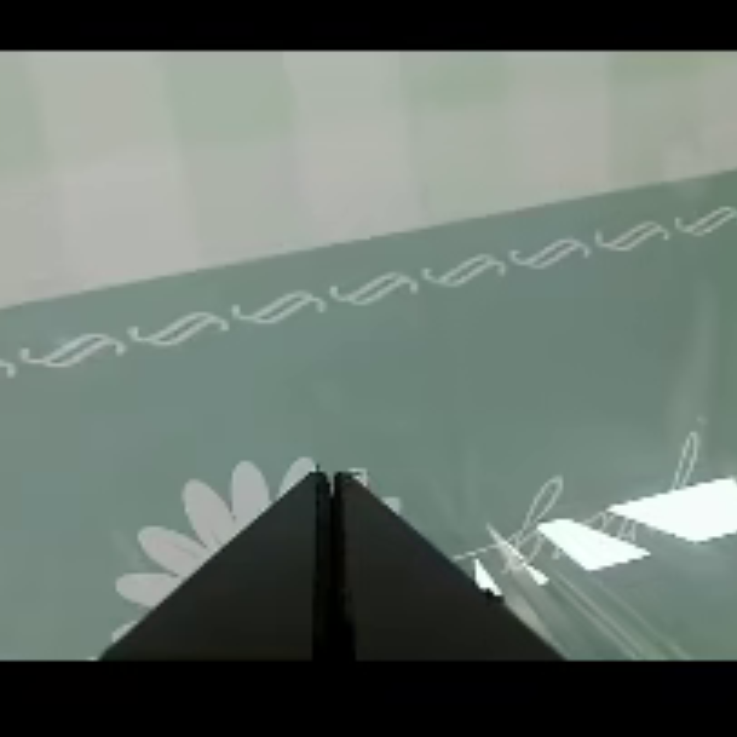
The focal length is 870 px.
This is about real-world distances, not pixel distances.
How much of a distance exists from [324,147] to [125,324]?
0.090 m

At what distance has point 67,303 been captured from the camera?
0.280 meters

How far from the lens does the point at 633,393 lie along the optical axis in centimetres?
35.7

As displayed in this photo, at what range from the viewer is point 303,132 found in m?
0.291

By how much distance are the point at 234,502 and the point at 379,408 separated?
0.063 meters

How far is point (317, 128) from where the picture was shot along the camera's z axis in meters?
0.292

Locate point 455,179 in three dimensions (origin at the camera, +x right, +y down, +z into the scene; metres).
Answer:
(0.031, -0.067, 0.312)

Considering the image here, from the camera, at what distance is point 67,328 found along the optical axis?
0.282 m

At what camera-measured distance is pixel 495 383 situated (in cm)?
33.6

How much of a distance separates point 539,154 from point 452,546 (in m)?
0.154

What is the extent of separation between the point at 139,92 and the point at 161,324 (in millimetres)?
75

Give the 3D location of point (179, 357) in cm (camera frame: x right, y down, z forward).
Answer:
(-6.4, -0.4, 29.6)

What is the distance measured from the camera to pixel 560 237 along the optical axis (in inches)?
13.03

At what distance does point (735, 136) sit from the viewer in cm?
34.5

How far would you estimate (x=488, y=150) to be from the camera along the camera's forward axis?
1.029ft

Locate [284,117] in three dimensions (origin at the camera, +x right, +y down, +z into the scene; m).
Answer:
(-0.028, -0.083, 0.288)

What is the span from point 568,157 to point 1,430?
0.726ft

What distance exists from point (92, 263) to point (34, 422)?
57 mm
